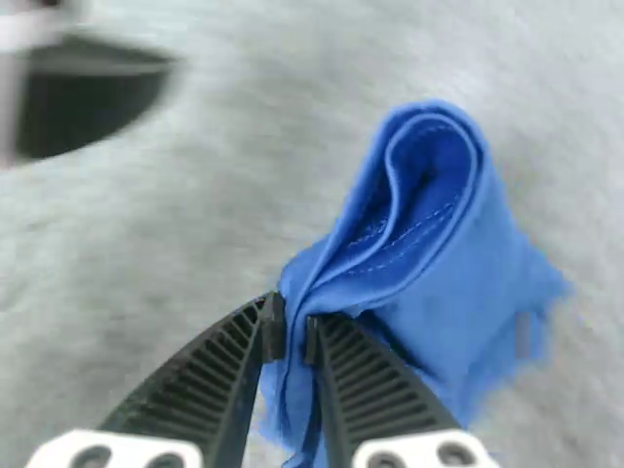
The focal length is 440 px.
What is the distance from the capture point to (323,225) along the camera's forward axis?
0.24 metres

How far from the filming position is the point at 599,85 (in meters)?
0.26

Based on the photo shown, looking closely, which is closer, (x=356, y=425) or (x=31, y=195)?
(x=356, y=425)

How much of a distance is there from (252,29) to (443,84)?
0.11 meters

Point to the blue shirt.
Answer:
(429, 264)

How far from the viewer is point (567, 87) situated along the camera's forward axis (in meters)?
0.26

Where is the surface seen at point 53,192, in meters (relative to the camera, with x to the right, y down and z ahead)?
(-0.142, -0.022, 0.233)

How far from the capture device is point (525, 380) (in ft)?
0.79

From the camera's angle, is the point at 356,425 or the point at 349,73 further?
the point at 349,73

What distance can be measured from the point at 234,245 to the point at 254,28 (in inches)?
4.78

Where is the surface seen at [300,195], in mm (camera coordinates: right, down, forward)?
(-11, -21, 241)

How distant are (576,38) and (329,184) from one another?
171 mm

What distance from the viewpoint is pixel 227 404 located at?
8.8cm

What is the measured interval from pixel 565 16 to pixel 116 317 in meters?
0.30

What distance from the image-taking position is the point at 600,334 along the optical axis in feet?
0.81

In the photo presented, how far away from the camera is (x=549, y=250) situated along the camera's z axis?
0.25 metres

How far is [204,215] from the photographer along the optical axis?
23.7cm

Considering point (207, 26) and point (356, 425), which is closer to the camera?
point (356, 425)
